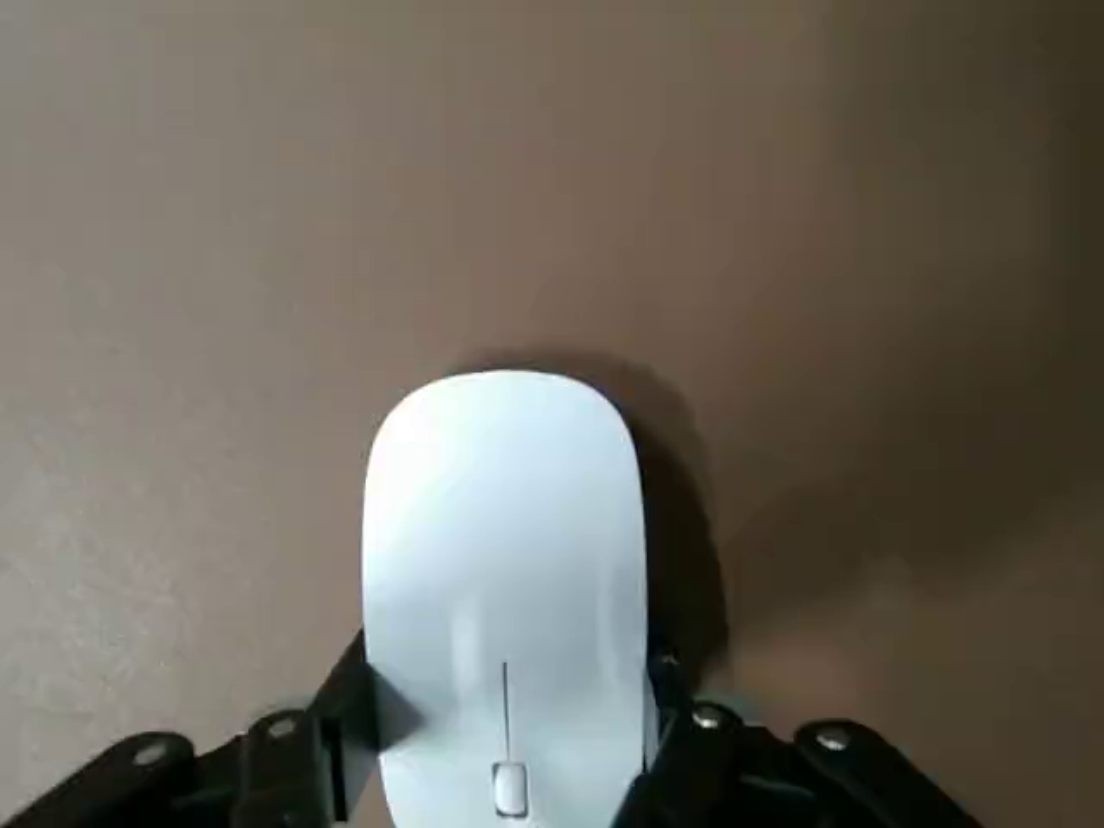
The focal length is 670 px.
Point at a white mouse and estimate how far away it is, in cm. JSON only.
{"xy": [508, 573], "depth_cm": 13.2}
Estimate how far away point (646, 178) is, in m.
0.143
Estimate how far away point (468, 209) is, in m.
0.144
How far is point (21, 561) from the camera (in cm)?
15.3
